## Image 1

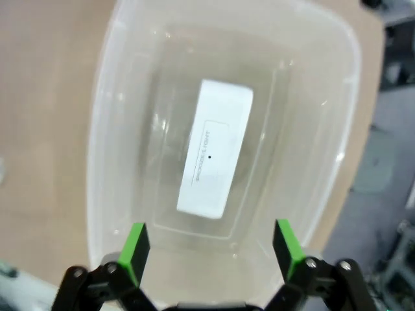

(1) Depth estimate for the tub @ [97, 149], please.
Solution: 0.185 m.
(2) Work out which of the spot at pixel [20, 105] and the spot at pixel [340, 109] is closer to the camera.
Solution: The spot at pixel [340, 109].
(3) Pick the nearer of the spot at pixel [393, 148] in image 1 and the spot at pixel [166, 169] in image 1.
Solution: The spot at pixel [166, 169] in image 1.
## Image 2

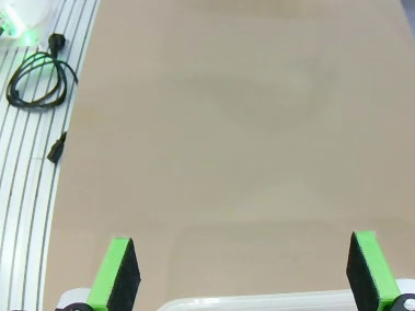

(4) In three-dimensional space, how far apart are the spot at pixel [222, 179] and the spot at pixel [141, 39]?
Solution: 0.303 m.
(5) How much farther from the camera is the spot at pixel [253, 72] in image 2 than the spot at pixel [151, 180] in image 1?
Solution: 0.331 m.
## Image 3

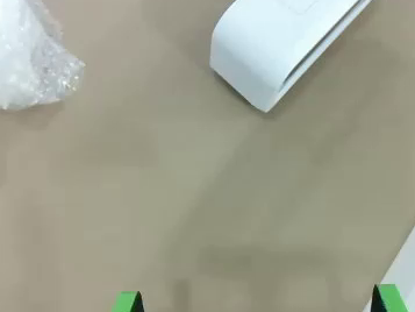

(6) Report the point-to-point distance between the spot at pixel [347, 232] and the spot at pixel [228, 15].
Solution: 0.157 m.
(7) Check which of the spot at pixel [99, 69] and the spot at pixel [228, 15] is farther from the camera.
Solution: The spot at pixel [99, 69].
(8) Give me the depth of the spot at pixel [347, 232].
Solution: 0.266 m.
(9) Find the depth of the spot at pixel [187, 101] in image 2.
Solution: 0.617 m.
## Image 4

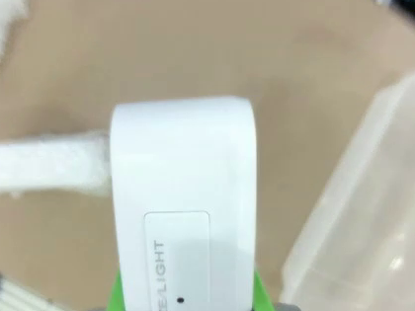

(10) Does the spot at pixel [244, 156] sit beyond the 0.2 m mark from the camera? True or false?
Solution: False.
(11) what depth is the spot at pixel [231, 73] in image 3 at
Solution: 0.252 m.
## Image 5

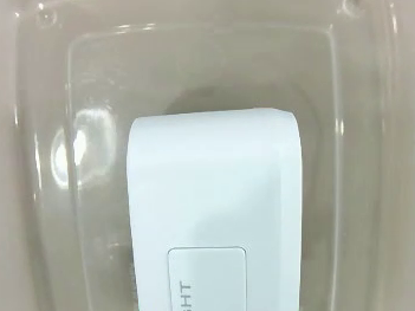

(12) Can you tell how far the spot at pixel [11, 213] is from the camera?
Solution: 0.185 m.
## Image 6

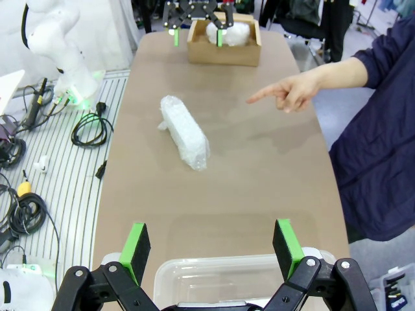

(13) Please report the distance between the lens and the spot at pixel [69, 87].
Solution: 0.794 m.
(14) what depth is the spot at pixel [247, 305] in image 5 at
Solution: 0.106 m.
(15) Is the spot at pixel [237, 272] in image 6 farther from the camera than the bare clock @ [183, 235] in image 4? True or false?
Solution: True.
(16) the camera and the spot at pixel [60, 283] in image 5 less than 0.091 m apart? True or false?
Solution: False.
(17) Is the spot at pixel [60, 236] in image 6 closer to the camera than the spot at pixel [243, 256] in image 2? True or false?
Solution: False.
